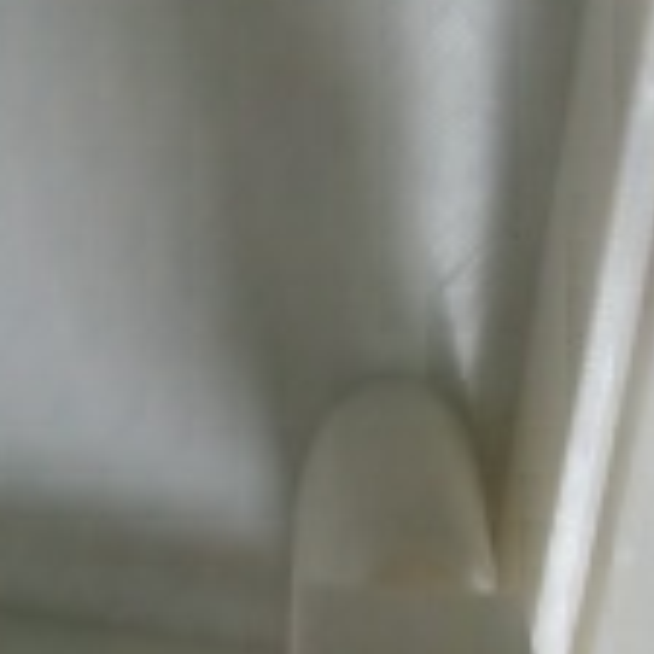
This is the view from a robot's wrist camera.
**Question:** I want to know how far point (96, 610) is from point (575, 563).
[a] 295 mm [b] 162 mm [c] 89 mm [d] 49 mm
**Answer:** c

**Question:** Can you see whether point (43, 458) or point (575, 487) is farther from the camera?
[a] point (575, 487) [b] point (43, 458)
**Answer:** b

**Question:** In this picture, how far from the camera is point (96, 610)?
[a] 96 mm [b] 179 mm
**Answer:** b

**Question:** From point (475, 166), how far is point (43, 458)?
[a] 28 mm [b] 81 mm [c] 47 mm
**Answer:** b

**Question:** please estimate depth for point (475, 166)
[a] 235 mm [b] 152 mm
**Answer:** b

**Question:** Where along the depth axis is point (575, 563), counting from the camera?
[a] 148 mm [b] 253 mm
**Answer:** a

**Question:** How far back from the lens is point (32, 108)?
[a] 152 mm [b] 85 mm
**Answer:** a

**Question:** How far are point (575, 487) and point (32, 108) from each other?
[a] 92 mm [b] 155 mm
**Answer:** a

